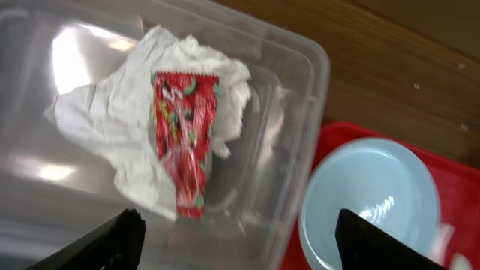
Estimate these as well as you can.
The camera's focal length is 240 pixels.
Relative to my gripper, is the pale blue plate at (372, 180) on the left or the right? right
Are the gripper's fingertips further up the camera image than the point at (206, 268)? yes
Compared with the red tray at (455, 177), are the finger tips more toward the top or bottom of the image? bottom
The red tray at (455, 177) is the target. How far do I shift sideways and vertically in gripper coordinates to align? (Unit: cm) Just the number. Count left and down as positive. (-28.6, 11.8)
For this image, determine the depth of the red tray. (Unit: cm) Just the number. 31.9
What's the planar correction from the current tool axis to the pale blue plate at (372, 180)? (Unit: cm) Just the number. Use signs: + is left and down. (-16.1, 10.6)
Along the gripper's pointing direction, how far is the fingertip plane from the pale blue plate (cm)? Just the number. 17.0
